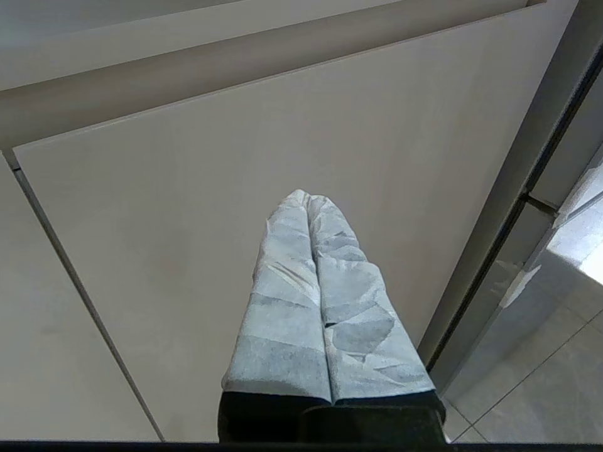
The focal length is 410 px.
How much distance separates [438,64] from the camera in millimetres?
345

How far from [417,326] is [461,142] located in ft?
1.459

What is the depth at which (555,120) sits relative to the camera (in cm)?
52.7

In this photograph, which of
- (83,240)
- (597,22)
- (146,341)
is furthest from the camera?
(597,22)

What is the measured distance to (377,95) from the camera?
319 millimetres

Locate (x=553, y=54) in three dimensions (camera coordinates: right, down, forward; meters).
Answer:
(0.281, -0.192, 0.482)

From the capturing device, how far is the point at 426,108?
0.373 meters

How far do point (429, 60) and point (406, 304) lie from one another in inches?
17.17

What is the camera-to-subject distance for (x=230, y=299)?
13.52 inches

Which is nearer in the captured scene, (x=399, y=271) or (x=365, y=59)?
(x=365, y=59)

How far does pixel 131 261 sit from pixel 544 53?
0.477 meters

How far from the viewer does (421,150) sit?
411mm

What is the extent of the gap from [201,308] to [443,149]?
0.293 meters

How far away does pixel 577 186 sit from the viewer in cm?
56.8

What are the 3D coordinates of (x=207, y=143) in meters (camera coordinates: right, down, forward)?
(-0.056, -0.049, 0.239)

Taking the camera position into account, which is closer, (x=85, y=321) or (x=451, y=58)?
(x=85, y=321)

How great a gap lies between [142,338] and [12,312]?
0.101m

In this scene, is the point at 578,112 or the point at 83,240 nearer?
the point at 83,240

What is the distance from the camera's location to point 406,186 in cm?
43.5

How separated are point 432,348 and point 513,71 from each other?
2.013 feet

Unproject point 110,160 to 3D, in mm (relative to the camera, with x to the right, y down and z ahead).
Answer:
(-99, -34, 205)

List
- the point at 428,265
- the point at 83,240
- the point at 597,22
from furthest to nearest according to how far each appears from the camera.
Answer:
the point at 428,265 > the point at 597,22 > the point at 83,240

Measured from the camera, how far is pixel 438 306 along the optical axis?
0.808 metres
